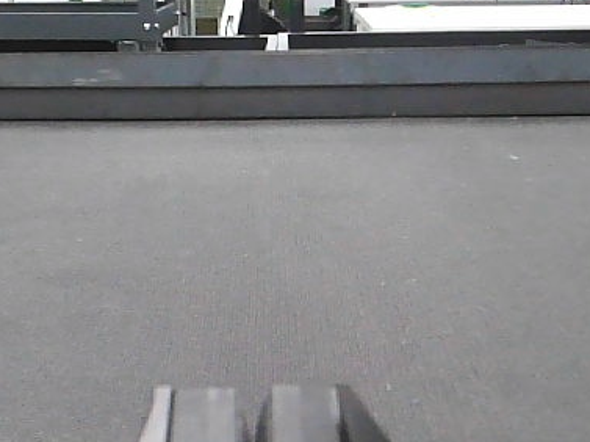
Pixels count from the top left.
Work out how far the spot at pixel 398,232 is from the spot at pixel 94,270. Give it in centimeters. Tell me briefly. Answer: approx 23.6 cm
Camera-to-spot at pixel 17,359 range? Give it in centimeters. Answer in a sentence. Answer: I'd say 42.8 cm.
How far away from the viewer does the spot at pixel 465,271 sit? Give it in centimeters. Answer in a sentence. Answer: The camera is 54.5 cm from the spot at pixel 465,271.
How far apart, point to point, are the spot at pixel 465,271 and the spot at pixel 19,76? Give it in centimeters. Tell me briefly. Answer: About 63.5 cm.
